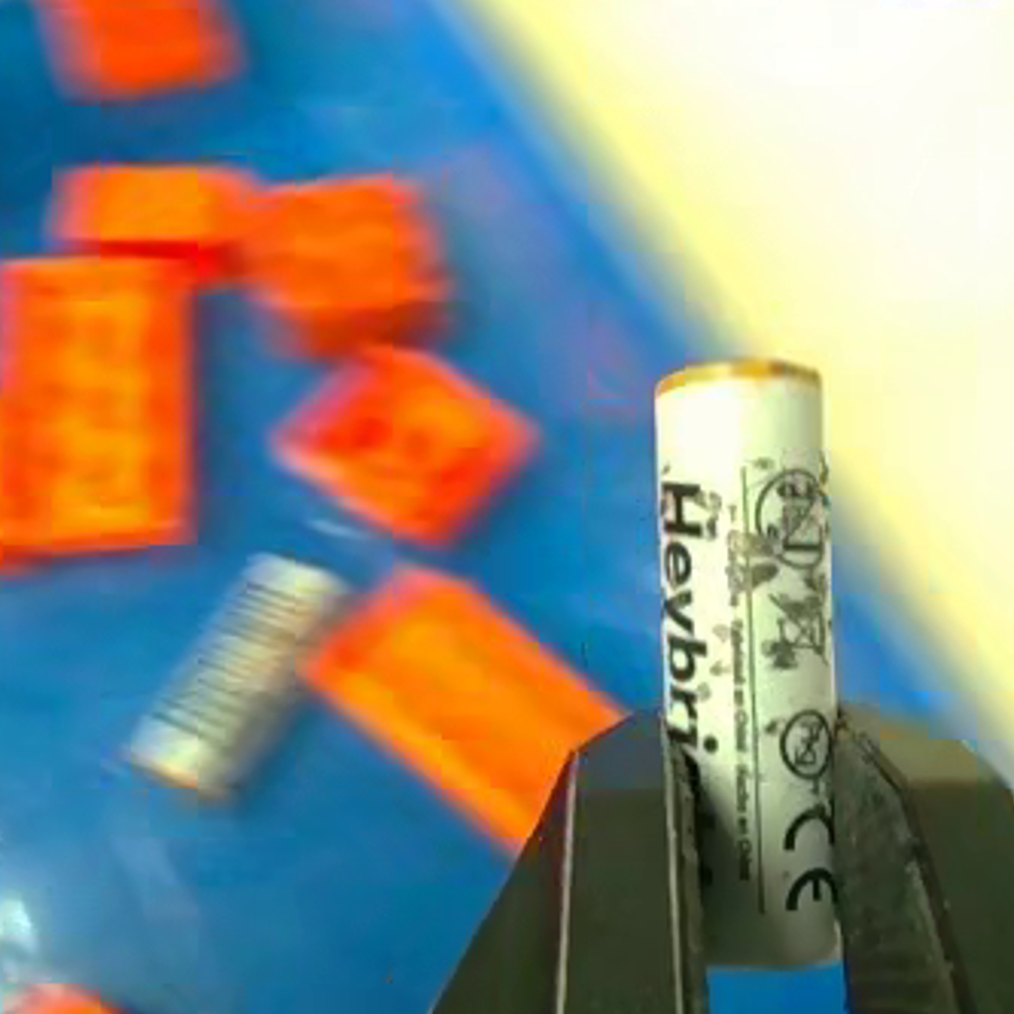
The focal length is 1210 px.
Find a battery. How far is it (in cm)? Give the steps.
Pixel: (747, 674)
Opposite edges: (741, 364), (755, 966)
Apparent size = sqrt((755 - 741)^2 + (966 - 364)^2) = 602 px
Actual size: about 4.6 cm
Distance from the camera = focal length * actual size / apparent size = 1210 * 4.6 / 602 = 9.2 cm
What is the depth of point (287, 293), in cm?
24.4
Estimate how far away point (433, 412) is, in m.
0.24
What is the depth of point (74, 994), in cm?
18.7
